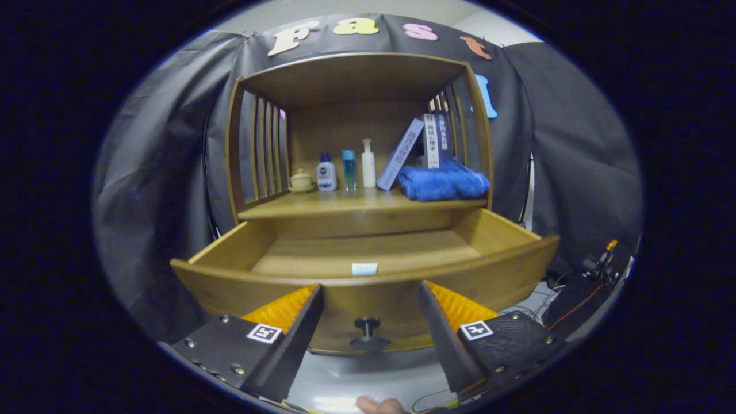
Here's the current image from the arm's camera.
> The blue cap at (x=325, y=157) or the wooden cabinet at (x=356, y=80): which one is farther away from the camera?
blue cap
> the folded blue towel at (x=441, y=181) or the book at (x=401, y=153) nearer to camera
folded blue towel
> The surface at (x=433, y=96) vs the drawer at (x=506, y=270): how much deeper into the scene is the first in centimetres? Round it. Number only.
35
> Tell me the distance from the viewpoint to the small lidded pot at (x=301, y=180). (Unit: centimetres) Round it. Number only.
58
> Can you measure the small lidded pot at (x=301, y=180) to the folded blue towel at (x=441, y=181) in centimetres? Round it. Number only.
44
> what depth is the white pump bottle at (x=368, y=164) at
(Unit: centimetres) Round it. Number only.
62
